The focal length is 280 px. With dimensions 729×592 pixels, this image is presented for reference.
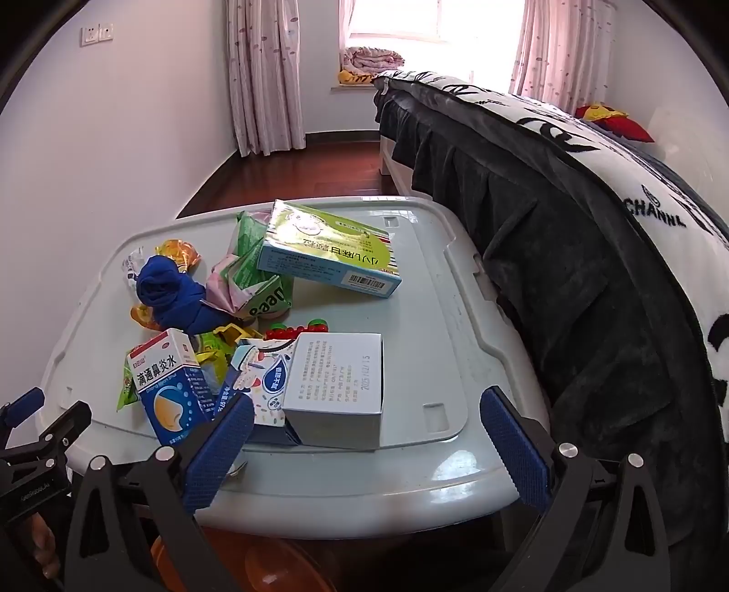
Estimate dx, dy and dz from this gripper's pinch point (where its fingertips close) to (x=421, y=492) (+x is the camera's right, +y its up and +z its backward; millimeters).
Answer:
(38, -92, -45)

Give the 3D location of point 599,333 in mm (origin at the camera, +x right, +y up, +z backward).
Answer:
(189, -14, -170)

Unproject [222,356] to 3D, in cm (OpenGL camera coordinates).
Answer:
(-11.8, -3.3, -20.4)

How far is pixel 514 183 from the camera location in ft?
0.842

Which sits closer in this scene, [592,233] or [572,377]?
[592,233]

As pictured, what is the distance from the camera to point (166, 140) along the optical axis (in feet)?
2.526

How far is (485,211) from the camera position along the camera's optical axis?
1.099 ft

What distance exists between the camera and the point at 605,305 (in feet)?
0.537

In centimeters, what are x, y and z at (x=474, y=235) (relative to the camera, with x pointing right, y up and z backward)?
(15.0, 11.3, -36.2)

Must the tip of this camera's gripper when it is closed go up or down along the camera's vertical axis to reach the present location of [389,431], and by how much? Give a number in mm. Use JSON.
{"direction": "down", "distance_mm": 54}

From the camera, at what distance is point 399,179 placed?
0.978 m

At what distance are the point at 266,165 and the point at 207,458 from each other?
1881 mm

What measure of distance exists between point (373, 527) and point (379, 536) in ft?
0.047

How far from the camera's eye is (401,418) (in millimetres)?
216

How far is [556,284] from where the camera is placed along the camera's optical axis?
0.728ft

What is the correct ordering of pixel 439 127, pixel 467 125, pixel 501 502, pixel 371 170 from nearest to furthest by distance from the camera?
pixel 501 502
pixel 467 125
pixel 439 127
pixel 371 170

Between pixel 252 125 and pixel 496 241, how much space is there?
75.81 inches

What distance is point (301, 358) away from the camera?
0.178 metres

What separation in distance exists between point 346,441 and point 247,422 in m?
0.102

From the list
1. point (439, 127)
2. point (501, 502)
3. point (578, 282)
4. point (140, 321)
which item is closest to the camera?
point (501, 502)

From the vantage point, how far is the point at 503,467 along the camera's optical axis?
0.596 feet

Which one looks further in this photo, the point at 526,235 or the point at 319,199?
the point at 319,199

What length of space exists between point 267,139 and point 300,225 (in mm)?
1786

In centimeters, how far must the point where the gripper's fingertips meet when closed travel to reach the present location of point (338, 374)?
4.4

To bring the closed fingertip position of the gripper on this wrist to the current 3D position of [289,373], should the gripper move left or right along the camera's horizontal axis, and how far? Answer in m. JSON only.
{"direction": "left", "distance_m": 0.051}

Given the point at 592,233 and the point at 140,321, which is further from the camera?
the point at 140,321

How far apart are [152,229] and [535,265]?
24.44 inches
